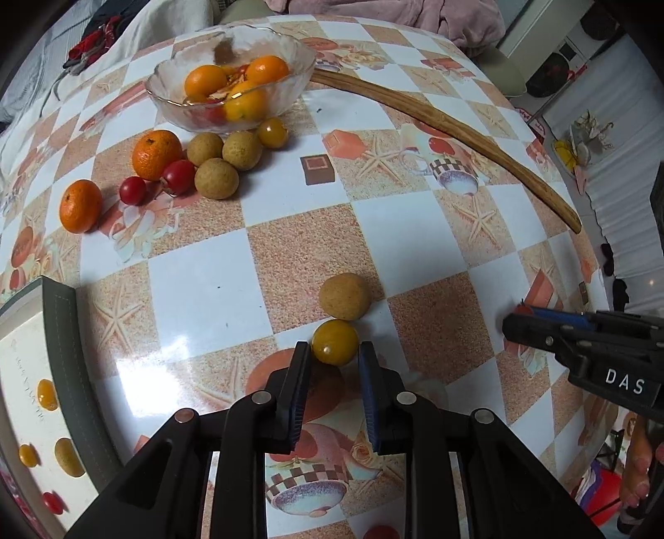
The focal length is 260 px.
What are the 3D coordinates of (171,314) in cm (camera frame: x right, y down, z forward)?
(-9.1, 1.8, 12.2)

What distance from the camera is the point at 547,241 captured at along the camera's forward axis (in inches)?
7.44

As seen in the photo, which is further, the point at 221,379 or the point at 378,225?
the point at 378,225

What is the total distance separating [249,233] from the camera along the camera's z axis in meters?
0.141

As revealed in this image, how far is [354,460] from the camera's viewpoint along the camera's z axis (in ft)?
0.393

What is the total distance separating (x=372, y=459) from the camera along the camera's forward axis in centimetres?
12.1

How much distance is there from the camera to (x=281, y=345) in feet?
0.425

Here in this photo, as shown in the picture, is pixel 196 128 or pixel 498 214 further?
pixel 498 214

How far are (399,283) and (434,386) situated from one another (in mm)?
66

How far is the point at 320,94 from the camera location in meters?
0.180

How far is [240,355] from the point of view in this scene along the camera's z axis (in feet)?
0.408

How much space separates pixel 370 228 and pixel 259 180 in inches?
3.02

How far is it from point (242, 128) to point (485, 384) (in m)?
0.239

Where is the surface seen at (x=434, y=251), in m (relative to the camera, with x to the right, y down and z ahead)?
(0.066, -0.021, 0.159)

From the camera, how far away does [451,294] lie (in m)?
0.153

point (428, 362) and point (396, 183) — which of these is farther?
point (396, 183)

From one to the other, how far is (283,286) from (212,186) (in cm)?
7.1

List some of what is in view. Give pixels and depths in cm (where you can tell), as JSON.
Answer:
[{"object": "yellow cherry tomato", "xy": [334, 342], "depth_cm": 11.8}, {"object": "tan longan", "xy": [344, 296], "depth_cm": 12.3}, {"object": "long wooden stick", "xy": [456, 133], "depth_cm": 18.7}, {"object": "framed tray", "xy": [66, 357]}]
